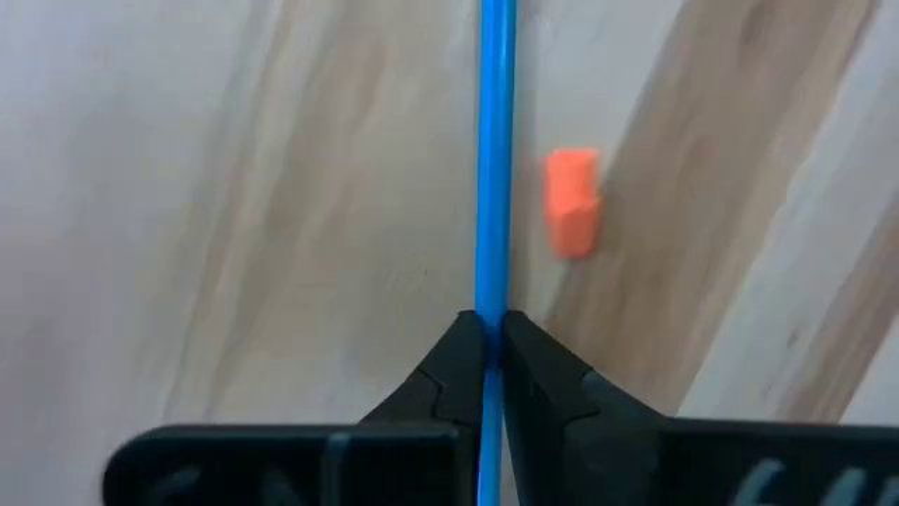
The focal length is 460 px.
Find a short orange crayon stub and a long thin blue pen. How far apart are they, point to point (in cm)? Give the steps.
Short orange crayon stub: at (572, 198), depth ≈ 10.8 cm
Long thin blue pen: at (497, 236), depth ≈ 10.4 cm
Offset in the image plane ≈ 2.0 cm
Depth offset = 10.8 - 10.4 = 0.4 cm
Total distance = sqrt(offset in the image plane^2 + depth offset^2) = sqrt(2.0^2 + 0.4^2) = 2.0 cm
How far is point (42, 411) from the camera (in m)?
0.110
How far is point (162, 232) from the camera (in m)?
0.105
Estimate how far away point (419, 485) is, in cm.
3.6
